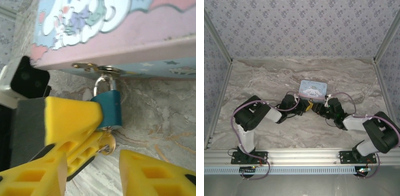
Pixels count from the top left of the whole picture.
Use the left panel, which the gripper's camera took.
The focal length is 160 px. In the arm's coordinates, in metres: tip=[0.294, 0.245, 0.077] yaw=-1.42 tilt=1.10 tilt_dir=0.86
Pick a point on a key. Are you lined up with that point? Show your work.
Key: at (108, 144)
Going straight down, the gripper lands at: (151, 154)
Error right in the picture ~ -0.021 m
Error up in the picture ~ 0.008 m
Picture right, in the arm's axes = (cos(yaw), sin(yaw)) = (cos(-1.42), sin(-1.42)) = (0.150, -0.989)
Picture up, in the arm's axes = (-sin(yaw), cos(yaw)) = (0.989, 0.150)
Move = error right * picture right + error up * picture up = -0.021 * (0.150, -0.989) + 0.008 * (0.989, 0.150) = (0.005, 0.022) m
New position = tip + move = (0.294, 0.245) + (0.005, 0.022) = (0.299, 0.267) m
Length of the move = sqrt(0.005**2 + 0.022**2) = 0.023 m
Lined up (within 0.02 m)? 0.023 >= 0.02, so no
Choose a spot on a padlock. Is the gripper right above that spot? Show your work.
Padlock: at (108, 107)
Going straight down, the gripper lands at: (151, 154)
Error right in the picture ~ 0.006 m (measured parallel to the ground, though from here the point appears left of the landing spot)
Error up in the picture ~ 0.031 m
Picture right, in the arm's axes = (cos(yaw), sin(yaw)) = (cos(-1.42), sin(-1.42)) = (0.150, -0.989)
Picture up, in the arm's axes = (-sin(yaw), cos(yaw)) = (0.989, 0.150)
Move = error right * picture right + error up * picture up = 0.006 * (0.150, -0.989) + 0.031 * (0.989, 0.150) = (0.032, -0.001) m
New position = tip + move = (0.294, 0.245) + (0.032, -0.001) = (0.326, 0.244) m
Length of the move = sqrt(0.032**2 + (-0.001)**2) = 0.032 m
Lined up (within 0.02 m)? 0.032 >= 0.02, so no
